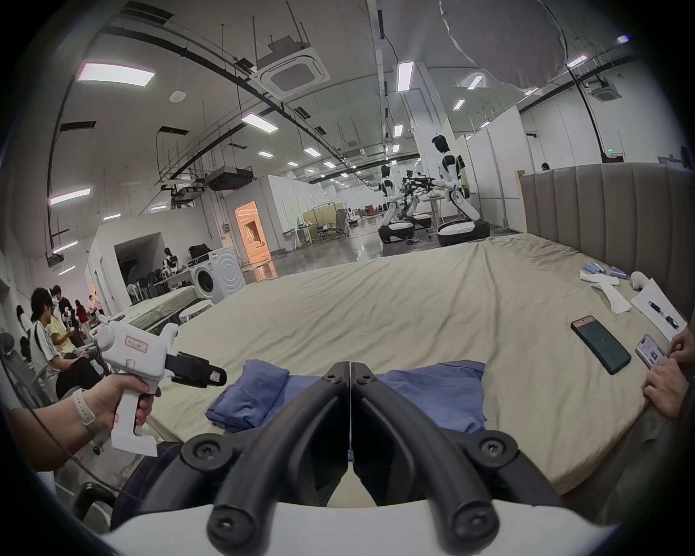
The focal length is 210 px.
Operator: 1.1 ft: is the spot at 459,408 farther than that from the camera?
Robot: No
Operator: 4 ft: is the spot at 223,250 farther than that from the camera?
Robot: Yes
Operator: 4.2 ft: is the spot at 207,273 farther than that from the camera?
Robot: Yes
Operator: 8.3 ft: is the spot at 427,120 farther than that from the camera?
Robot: Yes
